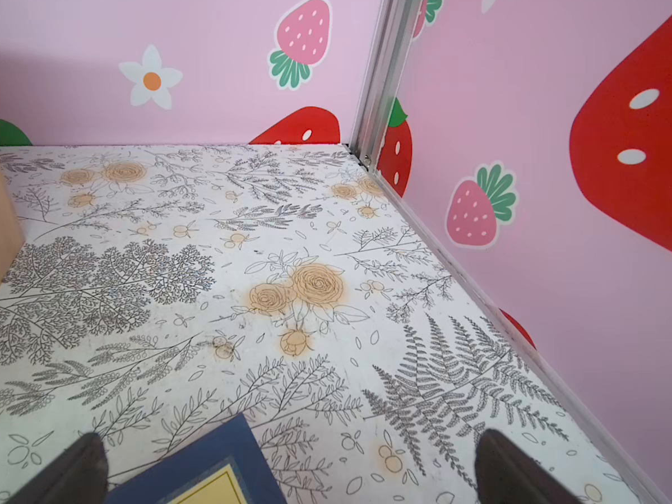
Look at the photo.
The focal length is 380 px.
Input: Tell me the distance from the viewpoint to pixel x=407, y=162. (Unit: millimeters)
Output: roughly 470 millimeters
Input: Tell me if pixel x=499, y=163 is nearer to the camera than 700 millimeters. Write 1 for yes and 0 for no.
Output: 1
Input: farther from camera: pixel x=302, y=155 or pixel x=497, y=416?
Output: pixel x=302, y=155
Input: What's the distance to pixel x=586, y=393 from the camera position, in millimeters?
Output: roughly 276 millimeters
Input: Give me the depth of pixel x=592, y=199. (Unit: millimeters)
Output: roughly 286 millimeters
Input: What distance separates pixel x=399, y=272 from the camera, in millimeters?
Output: roughly 322 millimeters
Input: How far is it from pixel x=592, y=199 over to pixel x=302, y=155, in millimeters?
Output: roughly 288 millimeters
